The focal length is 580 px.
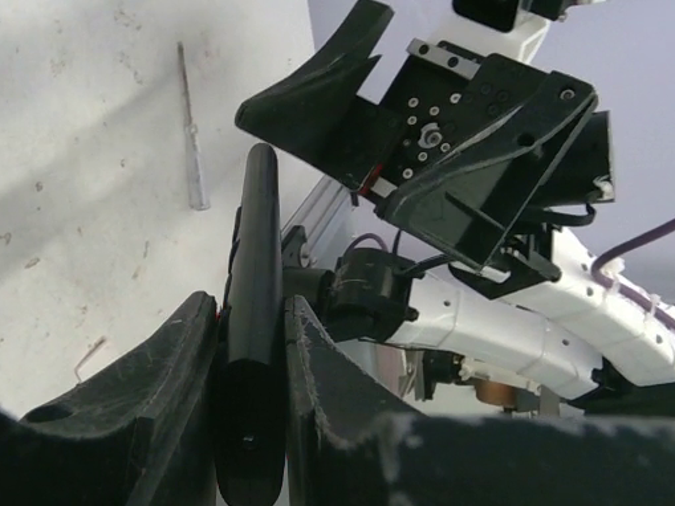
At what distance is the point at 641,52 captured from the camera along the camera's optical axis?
691 millimetres

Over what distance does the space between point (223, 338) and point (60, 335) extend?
272 mm

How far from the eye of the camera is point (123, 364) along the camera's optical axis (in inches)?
3.59

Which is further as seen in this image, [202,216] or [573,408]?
[573,408]

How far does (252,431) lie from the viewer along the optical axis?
0.356ft

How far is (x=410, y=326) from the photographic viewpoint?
54.5 cm

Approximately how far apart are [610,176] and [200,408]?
1.053 ft

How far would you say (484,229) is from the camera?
28.9 cm

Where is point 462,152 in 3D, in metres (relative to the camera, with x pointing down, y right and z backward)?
(-0.044, 0.054, -0.259)

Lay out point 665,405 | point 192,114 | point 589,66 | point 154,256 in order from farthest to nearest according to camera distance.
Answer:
point 589,66 > point 665,405 > point 192,114 > point 154,256

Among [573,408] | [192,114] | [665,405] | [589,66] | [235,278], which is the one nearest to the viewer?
[235,278]

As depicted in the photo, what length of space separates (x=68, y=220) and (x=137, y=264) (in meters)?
0.075

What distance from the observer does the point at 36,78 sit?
31.2 centimetres

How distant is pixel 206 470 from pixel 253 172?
0.407 feet

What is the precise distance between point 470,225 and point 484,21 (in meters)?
0.122

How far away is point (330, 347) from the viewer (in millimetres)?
105

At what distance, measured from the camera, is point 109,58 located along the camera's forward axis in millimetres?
369

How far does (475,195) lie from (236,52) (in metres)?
0.340

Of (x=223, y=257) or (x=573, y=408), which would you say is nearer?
(x=223, y=257)

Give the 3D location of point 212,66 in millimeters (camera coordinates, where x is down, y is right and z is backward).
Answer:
(-164, -110, -492)

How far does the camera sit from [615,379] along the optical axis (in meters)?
0.553

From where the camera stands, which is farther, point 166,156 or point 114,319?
point 166,156

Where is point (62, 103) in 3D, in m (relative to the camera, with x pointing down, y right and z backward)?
(-0.091, -0.168, -0.332)
